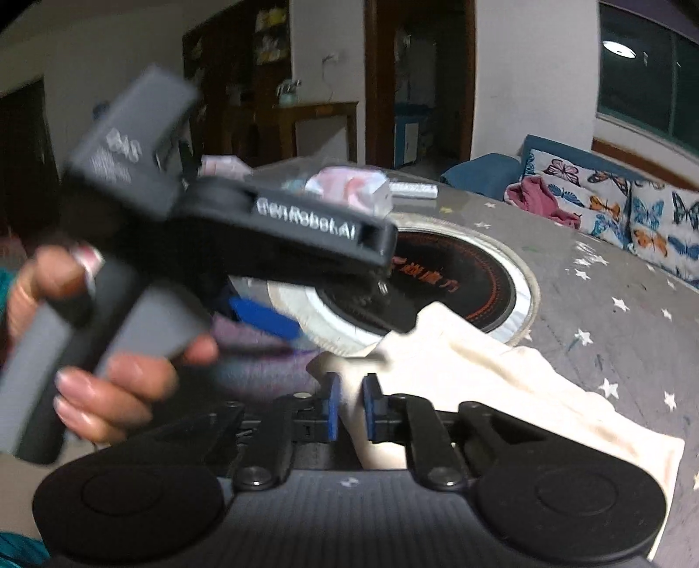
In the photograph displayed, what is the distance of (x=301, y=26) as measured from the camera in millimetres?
2025

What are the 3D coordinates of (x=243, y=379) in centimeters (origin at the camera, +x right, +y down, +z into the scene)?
(-8.6, 6.3, 24.9)

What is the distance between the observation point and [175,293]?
5.07 inches

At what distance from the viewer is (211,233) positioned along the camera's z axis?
10.7cm

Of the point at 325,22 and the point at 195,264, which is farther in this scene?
the point at 325,22

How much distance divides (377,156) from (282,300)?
8.006ft

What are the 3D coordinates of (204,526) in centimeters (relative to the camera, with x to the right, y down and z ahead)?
(-2.3, 3.5, 3.8)

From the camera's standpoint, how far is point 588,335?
0.274 m

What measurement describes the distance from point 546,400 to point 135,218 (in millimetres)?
262

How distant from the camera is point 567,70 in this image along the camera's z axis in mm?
1184

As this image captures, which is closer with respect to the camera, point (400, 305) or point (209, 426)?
point (209, 426)

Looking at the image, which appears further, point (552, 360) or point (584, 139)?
point (584, 139)

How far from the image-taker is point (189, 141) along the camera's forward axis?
362.8 cm

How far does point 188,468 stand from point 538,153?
6.477 ft

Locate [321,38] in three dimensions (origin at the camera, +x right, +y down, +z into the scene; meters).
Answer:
(-0.225, -2.160, 2.013)

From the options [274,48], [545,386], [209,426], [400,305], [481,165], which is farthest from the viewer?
[274,48]

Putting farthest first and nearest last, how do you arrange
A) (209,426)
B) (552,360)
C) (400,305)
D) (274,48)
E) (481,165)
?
(274,48)
(481,165)
(552,360)
(400,305)
(209,426)

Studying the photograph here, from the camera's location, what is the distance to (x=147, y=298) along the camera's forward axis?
0.120m

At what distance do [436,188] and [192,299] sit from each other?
0.542 metres

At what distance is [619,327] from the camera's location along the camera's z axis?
28.1 cm

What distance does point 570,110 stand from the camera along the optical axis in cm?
131.5

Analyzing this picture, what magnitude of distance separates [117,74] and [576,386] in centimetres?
461.3

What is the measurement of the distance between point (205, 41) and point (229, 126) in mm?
1990
